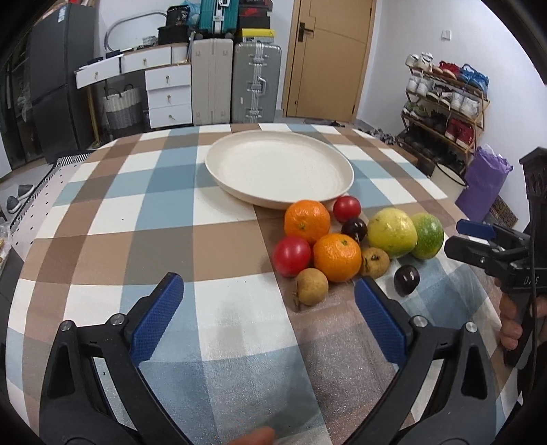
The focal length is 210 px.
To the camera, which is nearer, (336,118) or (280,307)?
(280,307)

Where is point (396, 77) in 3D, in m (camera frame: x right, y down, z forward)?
(1.329, -1.512, 1.561)

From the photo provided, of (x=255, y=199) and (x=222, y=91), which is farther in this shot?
(x=222, y=91)

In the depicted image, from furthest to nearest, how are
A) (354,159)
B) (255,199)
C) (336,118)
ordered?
(336,118) > (354,159) > (255,199)

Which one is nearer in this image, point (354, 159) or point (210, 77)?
point (354, 159)

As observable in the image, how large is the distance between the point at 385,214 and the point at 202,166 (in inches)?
9.74

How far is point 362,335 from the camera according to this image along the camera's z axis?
5.39 inches

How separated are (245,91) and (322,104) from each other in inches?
45.80

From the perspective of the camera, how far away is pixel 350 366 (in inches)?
4.67

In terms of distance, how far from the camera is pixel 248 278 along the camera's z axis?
0.551ft

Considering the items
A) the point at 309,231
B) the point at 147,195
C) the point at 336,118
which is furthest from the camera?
the point at 336,118

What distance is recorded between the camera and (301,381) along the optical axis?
110 mm

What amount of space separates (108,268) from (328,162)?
12.62 inches

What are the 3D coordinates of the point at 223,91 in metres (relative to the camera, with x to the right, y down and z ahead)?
(-0.377, -0.990, 1.349)

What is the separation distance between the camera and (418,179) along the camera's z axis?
0.349 meters

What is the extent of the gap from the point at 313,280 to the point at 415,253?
0.126m

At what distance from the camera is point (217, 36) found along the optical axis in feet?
3.498

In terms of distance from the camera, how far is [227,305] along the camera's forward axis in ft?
0.485

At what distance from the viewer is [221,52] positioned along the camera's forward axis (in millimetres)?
1112

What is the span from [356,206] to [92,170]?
417mm

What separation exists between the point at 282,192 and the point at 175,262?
0.473ft

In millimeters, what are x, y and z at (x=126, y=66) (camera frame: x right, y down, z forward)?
(-1067, -1130, 927)

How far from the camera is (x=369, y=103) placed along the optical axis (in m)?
2.138
